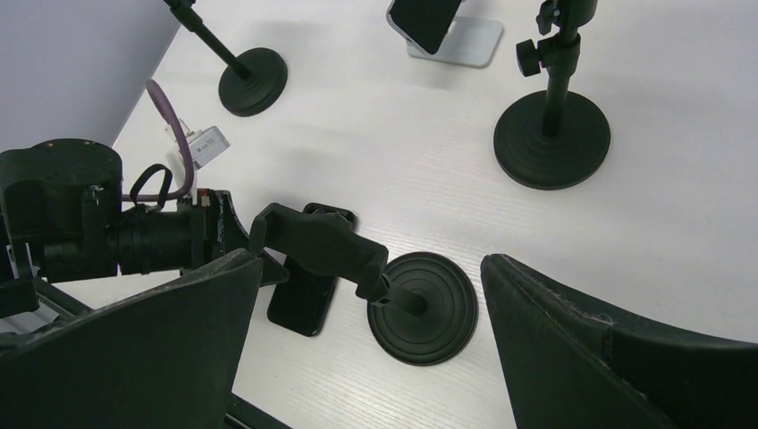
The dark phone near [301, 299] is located 12.0 inches from the end effector's fingertips.
